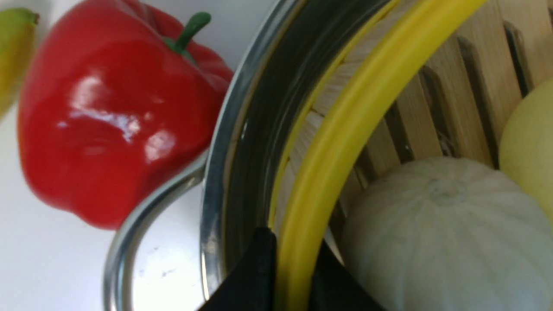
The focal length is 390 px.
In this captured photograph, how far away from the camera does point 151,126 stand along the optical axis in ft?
0.42

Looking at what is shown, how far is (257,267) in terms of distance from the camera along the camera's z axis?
91 mm

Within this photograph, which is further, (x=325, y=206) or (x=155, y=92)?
(x=155, y=92)

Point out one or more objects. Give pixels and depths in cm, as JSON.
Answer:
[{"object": "glossy red pepper", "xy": [108, 117], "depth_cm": 12.7}]

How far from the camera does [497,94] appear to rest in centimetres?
13.9

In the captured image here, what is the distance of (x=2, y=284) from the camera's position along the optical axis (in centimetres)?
20.4

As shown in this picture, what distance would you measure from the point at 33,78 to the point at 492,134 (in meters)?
0.16

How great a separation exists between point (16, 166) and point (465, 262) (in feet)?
0.68

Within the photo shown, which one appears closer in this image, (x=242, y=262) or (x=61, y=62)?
(x=242, y=262)

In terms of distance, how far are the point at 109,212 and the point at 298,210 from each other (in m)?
0.09

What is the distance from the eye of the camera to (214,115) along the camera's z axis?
0.447 ft

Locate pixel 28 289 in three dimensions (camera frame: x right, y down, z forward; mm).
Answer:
(-132, 68, 207)

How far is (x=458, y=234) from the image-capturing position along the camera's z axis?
0.11 meters

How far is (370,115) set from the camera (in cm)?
8.1

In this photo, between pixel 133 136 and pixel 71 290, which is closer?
pixel 133 136

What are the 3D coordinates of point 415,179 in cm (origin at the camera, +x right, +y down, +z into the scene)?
(4.3, 0.6, 12.3)

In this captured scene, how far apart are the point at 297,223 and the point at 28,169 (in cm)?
10.8

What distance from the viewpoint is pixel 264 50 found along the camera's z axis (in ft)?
0.41
